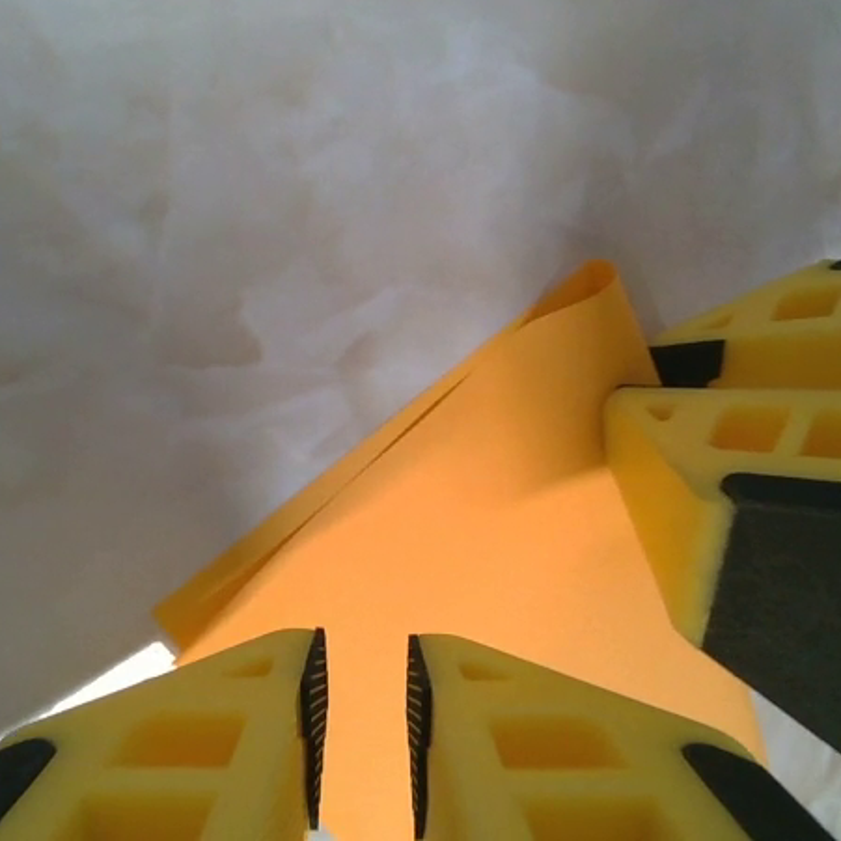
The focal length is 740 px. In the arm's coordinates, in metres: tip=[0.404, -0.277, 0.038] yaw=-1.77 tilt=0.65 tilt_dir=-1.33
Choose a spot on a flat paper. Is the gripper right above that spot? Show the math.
Flat paper: at (487, 524)
Spot straight below the gripper: (292, 605)
Error right in the picture ≈ 0.038 m
Error up in the picture ≈ 0.005 m
Picture right, in the arm's axes = (cos(yaw), sin(yaw)) = (cos(-1.77), sin(-1.77)) = (-0.198, -0.980)
Picture up, in the arm's axes = (-sin(yaw), cos(yaw)) = (0.980, -0.198)
Move = error right · picture right + error up · picture up = 0.038 · (-0.198, -0.980) + 0.005 · (0.980, -0.198) = (-0.003, -0.038) m
Target = tip + move = (0.404, -0.277) + (-0.003, -0.038) = (0.401, -0.315) m
Distance to move = √((-0.003)² + (-0.038)²) = 0.038 m
Lined up (within 0.02 m)? 0.038 ≥ 0.02, so no
